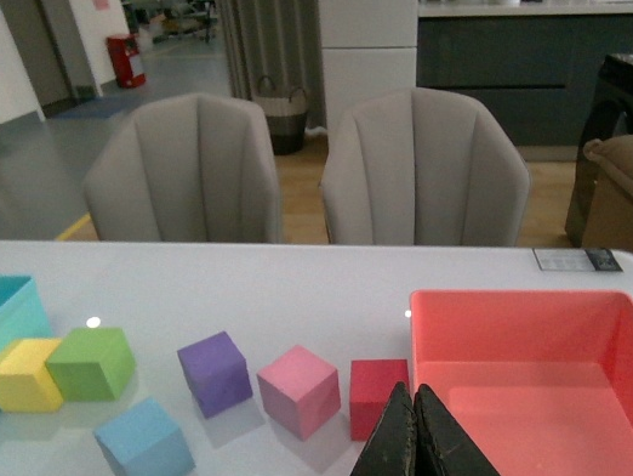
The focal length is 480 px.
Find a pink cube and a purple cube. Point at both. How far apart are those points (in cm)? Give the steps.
Pink cube: at (297, 384), depth ≈ 49.2 cm
Purple cube: at (211, 362), depth ≈ 52.1 cm
Offset across the image ≈ 9.9 cm
Depth offset = 52.1 - 49.2 = 2.9 cm
Straight-line distance = √(offset across the image² + depth offset²) = √(9.9² + 2.9²) = 10.3 cm
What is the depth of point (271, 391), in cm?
50.2
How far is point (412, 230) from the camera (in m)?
1.156
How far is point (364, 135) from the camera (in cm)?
106.5
